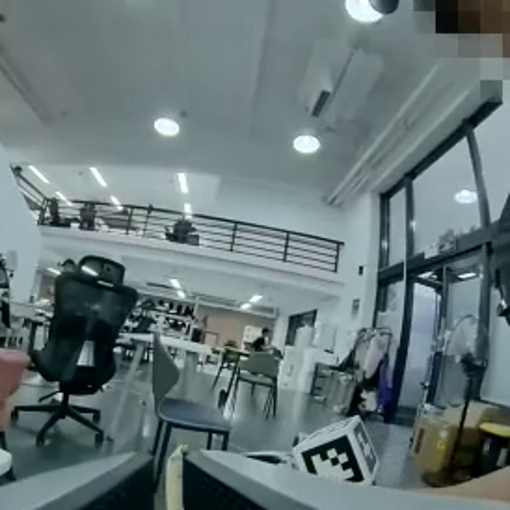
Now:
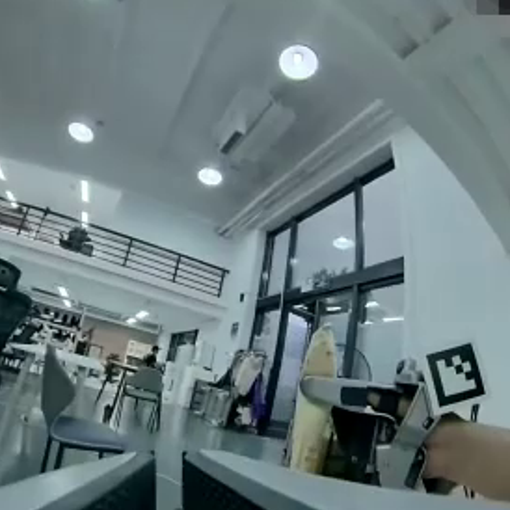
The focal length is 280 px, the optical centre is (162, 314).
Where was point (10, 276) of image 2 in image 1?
[115, 272]
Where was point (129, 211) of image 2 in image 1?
[230, 195]
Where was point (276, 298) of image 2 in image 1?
[398, 268]
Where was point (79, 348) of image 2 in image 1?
[194, 336]
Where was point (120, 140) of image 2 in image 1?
[206, 125]
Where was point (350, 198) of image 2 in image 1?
[463, 143]
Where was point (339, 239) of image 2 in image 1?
[461, 192]
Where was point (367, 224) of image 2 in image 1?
[486, 172]
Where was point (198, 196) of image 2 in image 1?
[298, 167]
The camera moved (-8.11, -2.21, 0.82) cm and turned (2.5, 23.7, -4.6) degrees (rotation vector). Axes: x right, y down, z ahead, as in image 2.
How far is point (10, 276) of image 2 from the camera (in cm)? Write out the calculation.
Match in image 1: (115, 272)
Lens distortion: too large to triangulate
Depth by eye ≈ 137.8 cm
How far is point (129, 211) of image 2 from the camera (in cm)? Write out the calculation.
Match in image 1: (230, 195)
Lens distortion: too large to triangulate
Depth by eye ≈ 667.4 cm
